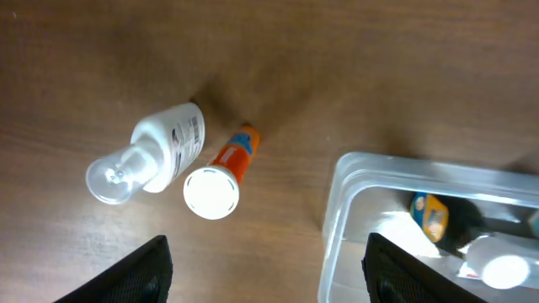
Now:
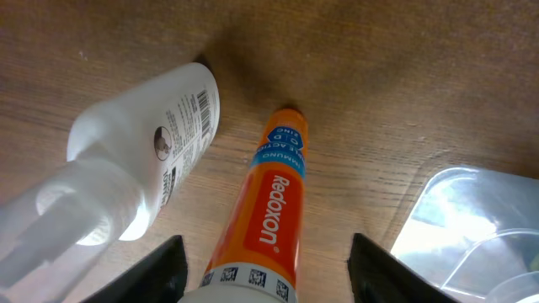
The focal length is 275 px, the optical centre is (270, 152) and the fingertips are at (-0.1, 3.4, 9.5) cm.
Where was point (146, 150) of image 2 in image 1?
[168, 138]
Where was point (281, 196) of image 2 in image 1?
[232, 151]
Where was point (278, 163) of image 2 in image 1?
[233, 145]
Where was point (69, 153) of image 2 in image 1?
[132, 140]
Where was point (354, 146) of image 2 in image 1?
[289, 147]
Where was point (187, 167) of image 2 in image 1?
[186, 158]
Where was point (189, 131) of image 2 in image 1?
[187, 136]
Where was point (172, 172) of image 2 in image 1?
[179, 154]
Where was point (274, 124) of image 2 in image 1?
[236, 132]
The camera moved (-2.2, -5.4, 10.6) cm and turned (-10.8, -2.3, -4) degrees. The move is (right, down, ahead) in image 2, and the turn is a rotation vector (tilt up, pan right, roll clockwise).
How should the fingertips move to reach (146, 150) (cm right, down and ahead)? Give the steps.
Same point in image 1: (168, 138)
Lens distortion: small
With the camera's turn undone = (168, 138) rotated by (10.8, 2.3, 4) degrees = (181, 79)
Disparity in y = 79 − 150 = -71 px
Pixels from centre = 79 − 152 = -73 px
Depth = (focal length × move down − pixels from centre × move ahead) ÷ disparity = (275 × (-5.4) − (-73) × 10.6) ÷ (-71) = (-1485 − (-773.8)) ÷ (-71) = -711.2 ÷ (-71) = 10.0 cm
Right of the camera = (x − centre x) × depth ÷ focal length = (146 − 270) × 10.0 ÷ 275 = -4.5 cm
Down from the camera = (y − centre y) × depth ÷ focal length = (150 − 152) × 10.0 ÷ 275 = -0.1 cm
From the fingertips = (right, down, depth) − fingertips = (-4.5, -0.1, 10.0) − (-0.1, 3.4, 9.5) = (-4.4, -3.5, 0.5) cm
Between the fingers? no
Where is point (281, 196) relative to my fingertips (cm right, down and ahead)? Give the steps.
Same point in image 1: (232, 151)
Lens distortion: small
With the camera's turn undone = (232, 151) rotated by (10.8, 2.3, 4) degrees = (245, 96)
Disparity in y = 96 − 196 = -100 px
Pixels from centre = 96 − 152 = -56 px
Depth = (focal length × move down − pixels from centre × move ahead) ÷ disparity = (275 × (-5.4) − (-56) × 10.6) ÷ (-100) = (-1485 − (-593.6)) ÷ (-100) = -891.4 ÷ (-100) = 8.9 cm
Right of the camera = (x − centre x) × depth ÷ focal length = (281 − 270) × 8.9 ÷ 275 = 0.4 cm
Down from the camera = (y − centre y) × depth ÷ focal length = (196 − 152) × 8.9 ÷ 275 = 1.4 cm
From the fingertips = (right, down, depth) − fingertips = (0.4, 1.4, 8.9) − (-0.1, 3.4, 9.5) = (0.5, -2.0, -0.6) cm
Between the fingers? no
